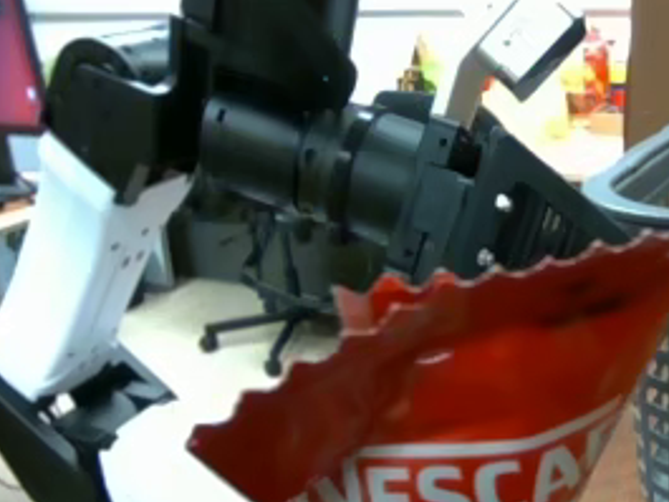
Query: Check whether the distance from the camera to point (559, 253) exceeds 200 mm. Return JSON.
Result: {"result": true}
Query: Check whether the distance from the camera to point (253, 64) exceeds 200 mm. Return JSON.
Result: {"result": true}
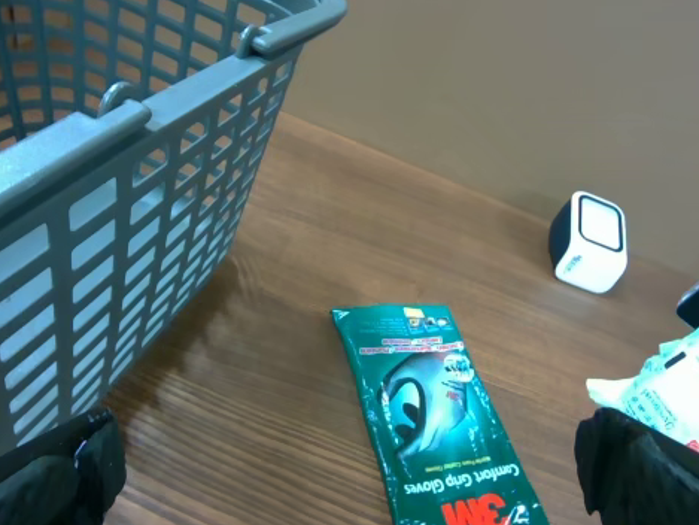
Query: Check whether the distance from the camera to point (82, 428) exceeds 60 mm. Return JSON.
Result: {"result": true}
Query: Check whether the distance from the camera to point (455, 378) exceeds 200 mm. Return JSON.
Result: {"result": true}
